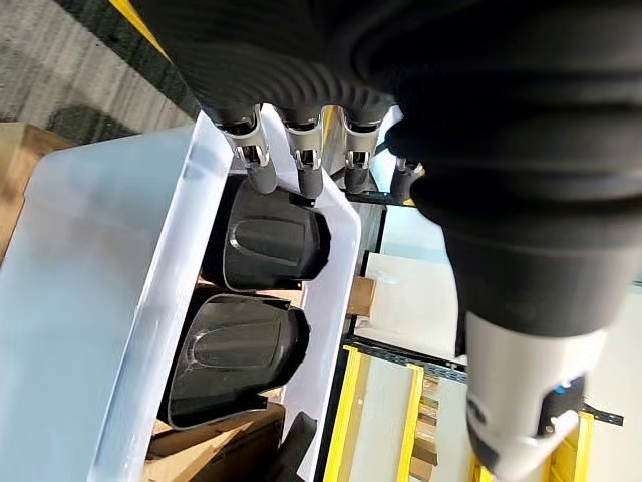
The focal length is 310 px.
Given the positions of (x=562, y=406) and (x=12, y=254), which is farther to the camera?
(x=12, y=254)

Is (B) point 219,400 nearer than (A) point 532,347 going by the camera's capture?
No

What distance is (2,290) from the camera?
0.32 m

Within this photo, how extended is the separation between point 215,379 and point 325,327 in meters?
0.24

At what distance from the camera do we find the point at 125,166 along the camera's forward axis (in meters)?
0.27

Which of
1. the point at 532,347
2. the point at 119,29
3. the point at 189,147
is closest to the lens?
the point at 532,347

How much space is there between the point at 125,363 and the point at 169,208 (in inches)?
4.08

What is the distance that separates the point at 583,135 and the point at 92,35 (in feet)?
2.39

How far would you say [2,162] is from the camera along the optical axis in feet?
1.07

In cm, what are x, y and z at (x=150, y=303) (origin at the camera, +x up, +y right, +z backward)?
(-2.8, -11.3, -20.1)

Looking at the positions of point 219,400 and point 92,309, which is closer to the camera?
point 92,309

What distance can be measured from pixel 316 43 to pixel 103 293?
0.835 ft

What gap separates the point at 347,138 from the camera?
148mm

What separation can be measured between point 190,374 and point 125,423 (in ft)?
0.45

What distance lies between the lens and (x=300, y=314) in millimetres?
497

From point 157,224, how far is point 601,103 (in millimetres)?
239

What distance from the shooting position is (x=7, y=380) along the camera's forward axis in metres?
0.28

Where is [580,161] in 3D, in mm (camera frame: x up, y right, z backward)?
(14, 36, -44)

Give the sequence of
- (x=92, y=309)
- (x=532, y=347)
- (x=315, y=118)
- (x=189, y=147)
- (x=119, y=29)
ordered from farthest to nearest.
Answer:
(x=119, y=29) → (x=92, y=309) → (x=189, y=147) → (x=315, y=118) → (x=532, y=347)

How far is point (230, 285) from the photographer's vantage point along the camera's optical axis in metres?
0.34

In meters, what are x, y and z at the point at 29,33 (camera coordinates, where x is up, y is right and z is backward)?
(0.330, -0.434, -0.445)

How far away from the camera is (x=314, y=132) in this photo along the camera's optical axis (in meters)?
0.15

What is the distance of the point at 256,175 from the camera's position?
0.17 meters
